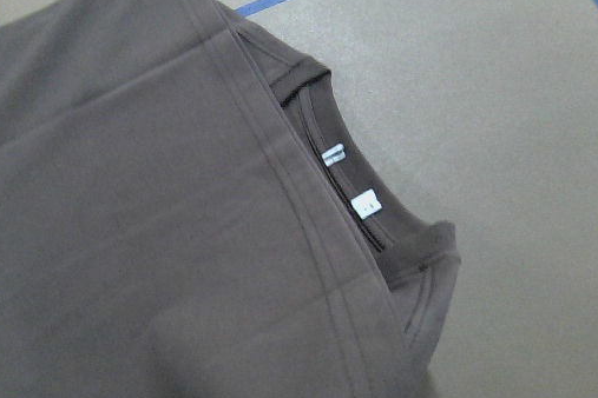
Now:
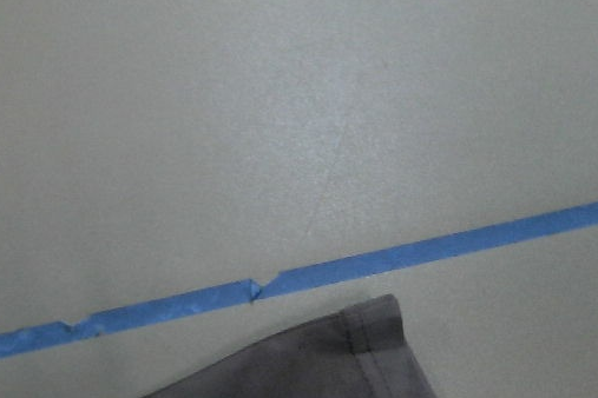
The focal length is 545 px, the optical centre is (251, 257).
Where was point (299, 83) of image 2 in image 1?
out of view
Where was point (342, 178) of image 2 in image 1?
out of view
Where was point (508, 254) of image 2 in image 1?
out of view
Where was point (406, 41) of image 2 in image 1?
out of view
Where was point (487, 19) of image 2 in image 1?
out of view
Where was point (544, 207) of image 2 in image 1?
out of view
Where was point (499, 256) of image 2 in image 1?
out of view
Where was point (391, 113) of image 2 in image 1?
out of view
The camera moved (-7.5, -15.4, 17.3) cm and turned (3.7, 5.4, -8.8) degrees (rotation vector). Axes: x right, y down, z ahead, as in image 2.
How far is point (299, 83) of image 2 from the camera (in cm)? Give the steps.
In image 1: out of view, so can't triangulate
Estimated depth: about 27.0 cm
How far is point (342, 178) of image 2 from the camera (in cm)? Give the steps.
In image 1: out of view, so can't triangulate
Estimated depth: about 24.7 cm
